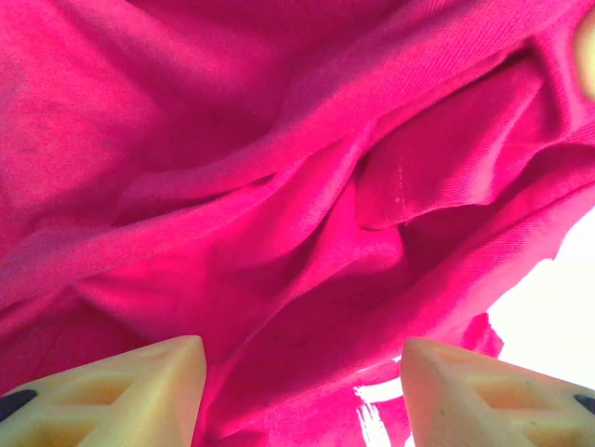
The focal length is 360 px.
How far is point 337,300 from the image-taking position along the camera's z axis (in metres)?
0.134

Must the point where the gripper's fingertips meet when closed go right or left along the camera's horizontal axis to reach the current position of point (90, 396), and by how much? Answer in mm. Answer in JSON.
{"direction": "left", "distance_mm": 42}

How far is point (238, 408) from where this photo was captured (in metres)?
0.134

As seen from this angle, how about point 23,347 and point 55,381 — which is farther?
point 23,347

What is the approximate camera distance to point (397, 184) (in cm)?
10.2

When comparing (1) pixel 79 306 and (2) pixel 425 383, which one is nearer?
(2) pixel 425 383

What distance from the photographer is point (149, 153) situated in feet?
0.484

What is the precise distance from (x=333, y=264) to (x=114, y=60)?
114 mm

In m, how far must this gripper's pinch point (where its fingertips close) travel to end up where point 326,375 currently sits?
0.037

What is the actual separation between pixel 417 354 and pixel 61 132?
0.151 metres

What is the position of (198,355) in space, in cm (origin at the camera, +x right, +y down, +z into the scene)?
(-2.5, 3.3, 9.0)

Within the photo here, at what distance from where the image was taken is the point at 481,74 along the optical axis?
76mm

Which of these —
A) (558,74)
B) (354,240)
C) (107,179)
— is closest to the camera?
(558,74)

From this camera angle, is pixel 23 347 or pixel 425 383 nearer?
pixel 425 383

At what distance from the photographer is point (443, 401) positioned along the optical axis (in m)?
0.068

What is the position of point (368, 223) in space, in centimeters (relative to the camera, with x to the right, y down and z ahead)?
(2.3, 0.0, 11.8)

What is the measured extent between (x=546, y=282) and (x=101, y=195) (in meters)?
0.239

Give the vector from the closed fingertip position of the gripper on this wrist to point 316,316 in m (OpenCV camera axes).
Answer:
(0.006, 0.001, 0.042)

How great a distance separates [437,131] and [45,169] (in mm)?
144

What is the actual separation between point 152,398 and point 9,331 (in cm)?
9.7

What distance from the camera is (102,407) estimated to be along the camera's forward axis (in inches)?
2.38

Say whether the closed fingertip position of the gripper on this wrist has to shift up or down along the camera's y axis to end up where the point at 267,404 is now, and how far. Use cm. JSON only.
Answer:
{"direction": "down", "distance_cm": 3.2}

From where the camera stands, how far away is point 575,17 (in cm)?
6.2

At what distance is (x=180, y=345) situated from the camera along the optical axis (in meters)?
0.083

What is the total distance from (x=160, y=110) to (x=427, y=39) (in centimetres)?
11.2

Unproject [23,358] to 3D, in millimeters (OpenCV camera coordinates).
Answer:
(-99, 49, 129)

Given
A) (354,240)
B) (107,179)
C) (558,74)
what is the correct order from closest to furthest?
(558,74), (354,240), (107,179)
